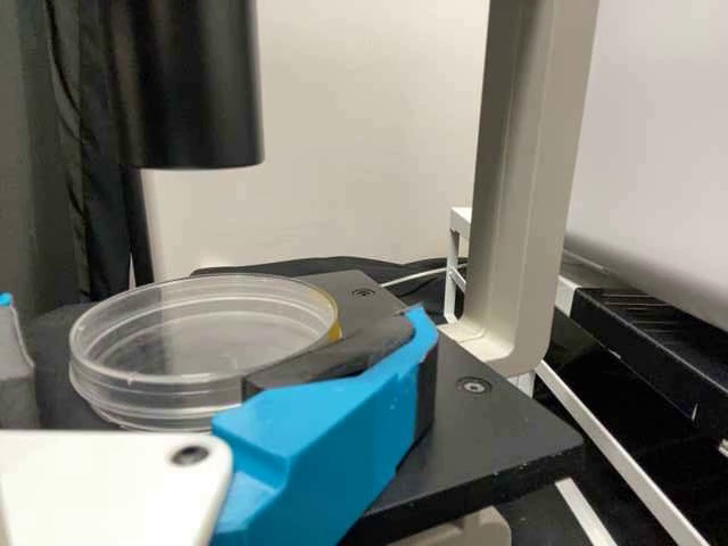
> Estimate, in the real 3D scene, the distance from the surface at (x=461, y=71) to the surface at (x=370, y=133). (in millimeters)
Close to 211 mm.
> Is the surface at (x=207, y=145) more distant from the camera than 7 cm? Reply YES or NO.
YES.
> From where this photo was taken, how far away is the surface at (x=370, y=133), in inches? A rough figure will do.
Roughly 39 in from the viewpoint.
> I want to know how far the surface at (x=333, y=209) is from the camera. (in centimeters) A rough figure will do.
The camera is 103 cm from the surface at (x=333, y=209).
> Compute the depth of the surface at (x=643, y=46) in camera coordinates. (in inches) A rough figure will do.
Maybe 12 in.
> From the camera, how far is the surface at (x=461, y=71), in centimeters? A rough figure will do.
It's roughly 99 cm from the lens.
